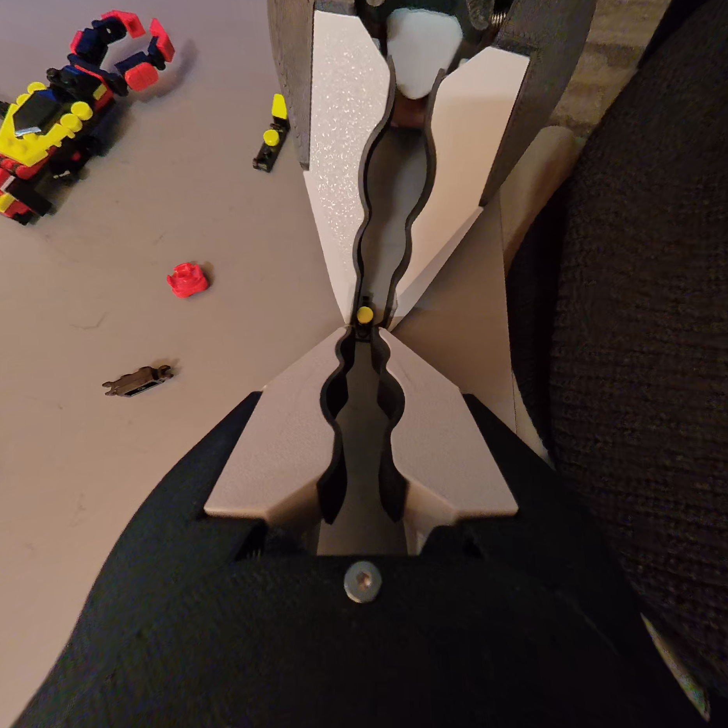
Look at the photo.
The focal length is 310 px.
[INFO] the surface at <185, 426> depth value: 142 mm
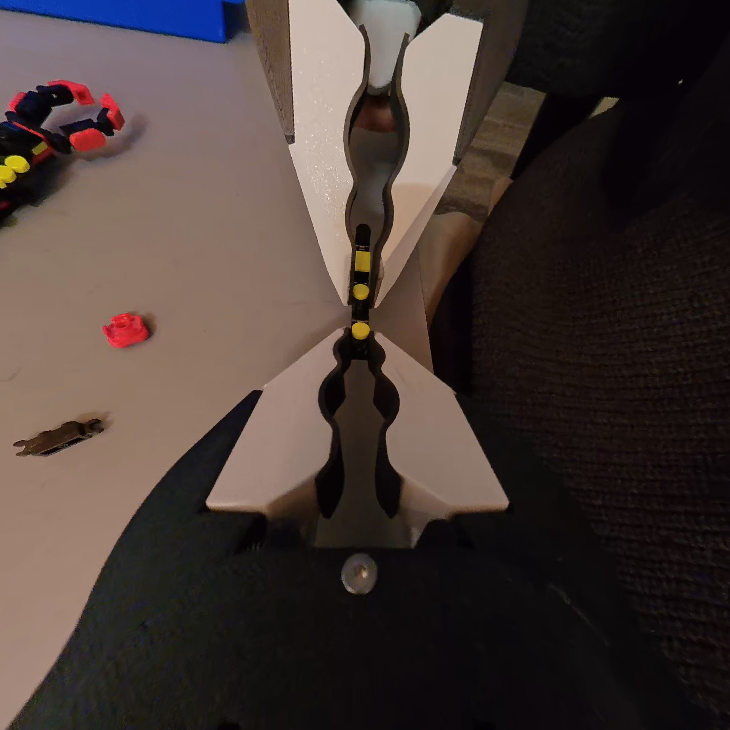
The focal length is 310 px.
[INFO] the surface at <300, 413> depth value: 88 mm
